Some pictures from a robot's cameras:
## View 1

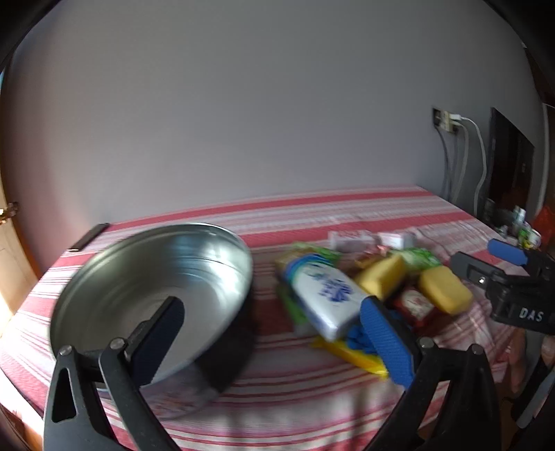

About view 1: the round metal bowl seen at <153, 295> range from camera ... 24 cm
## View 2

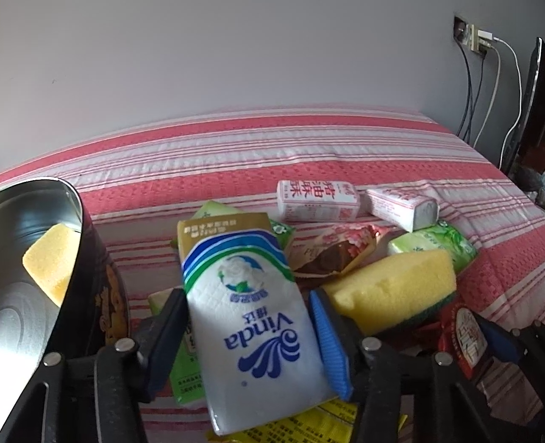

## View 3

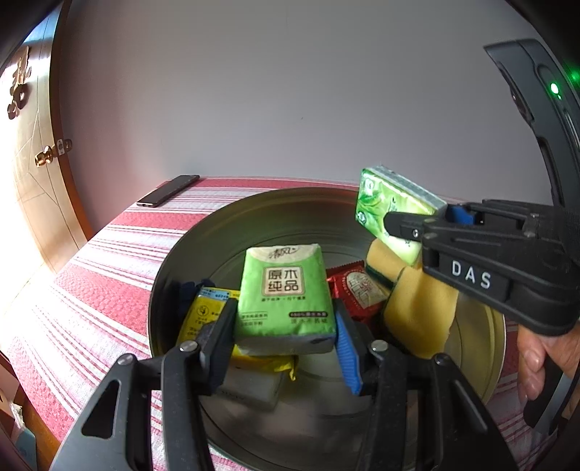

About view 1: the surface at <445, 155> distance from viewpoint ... 51 cm
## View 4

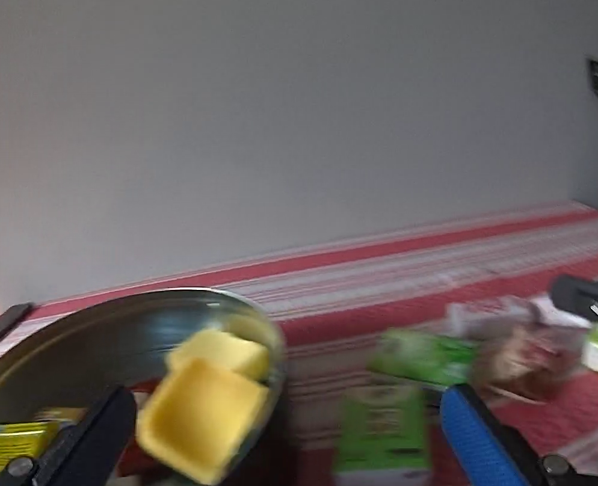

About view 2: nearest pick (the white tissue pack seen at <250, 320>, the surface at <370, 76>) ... the white tissue pack seen at <250, 320>
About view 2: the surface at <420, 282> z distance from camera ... 11 cm
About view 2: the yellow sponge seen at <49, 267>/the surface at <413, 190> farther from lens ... the surface at <413, 190>
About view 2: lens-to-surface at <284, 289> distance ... 10 cm
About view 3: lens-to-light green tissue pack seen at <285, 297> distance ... 10 cm
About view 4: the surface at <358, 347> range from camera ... 28 cm
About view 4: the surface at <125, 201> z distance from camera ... 48 cm
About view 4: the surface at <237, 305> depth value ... 25 cm
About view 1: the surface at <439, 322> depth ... 15 cm
